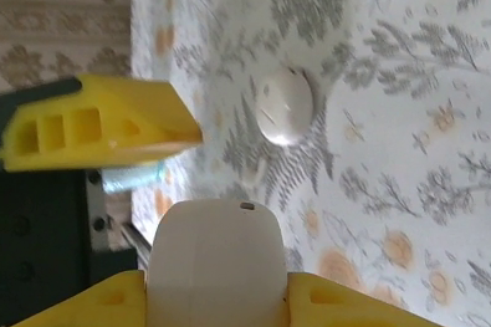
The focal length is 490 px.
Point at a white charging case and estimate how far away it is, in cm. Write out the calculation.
Location: (214, 245)
Edges: (148, 308), (285, 304)
Size in pixels = √((285 - 148)² + (308 - 304)²) = 137 px
Real size ≈ 2.4 cm
Distance from the camera = focal length × real size / size in pixels = 490 × 2.4 / 137 = 8.6 cm
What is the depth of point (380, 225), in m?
0.25
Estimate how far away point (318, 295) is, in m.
0.08
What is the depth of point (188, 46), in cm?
50.3
